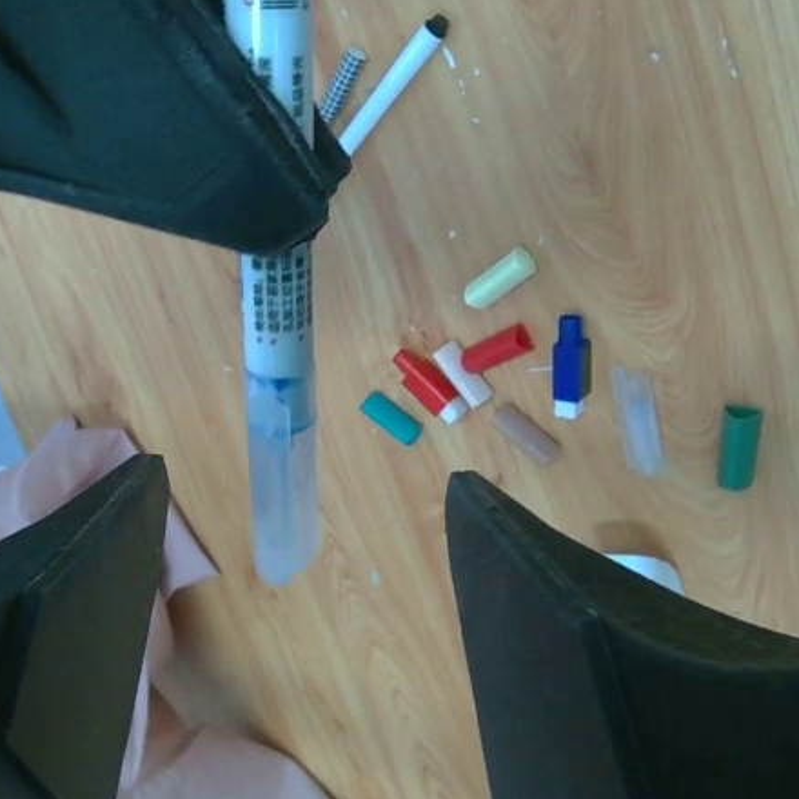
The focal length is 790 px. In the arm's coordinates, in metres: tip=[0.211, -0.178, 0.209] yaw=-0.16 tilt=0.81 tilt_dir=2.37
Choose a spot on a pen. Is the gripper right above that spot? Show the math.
Pen: at (267, 20)
Going straight down, the gripper lands at: (664, 258)
Gap right in the picture: about 0.009 m (measured in the arm's xy plane; from this camera angle, the point appears left of the landing spot)
Gap up in the picture: about 0.078 m
Picture right, in the arm's axes = (cos(yaw), sin(yaw)) = (cos(-0.16), sin(-0.16)) = (0.987, -0.159)
Picture up, in the arm's axes = (-sin(yaw), cos(yaw)) = (0.159, 0.987)
Move = gap right * picture right + gap up * picture up = 0.009 * (0.987, -0.159) + 0.078 * (0.159, 0.987) = (0.021, 0.076) m
New position = tip + move = (0.211, -0.178) + (0.021, 0.076) = (0.232, -0.102) m
Length of the move = sqrt(0.021^2 + 0.076^2) = 0.079 m
Lined up (within 0.02 m)? 0.079 >= 0.02, so no
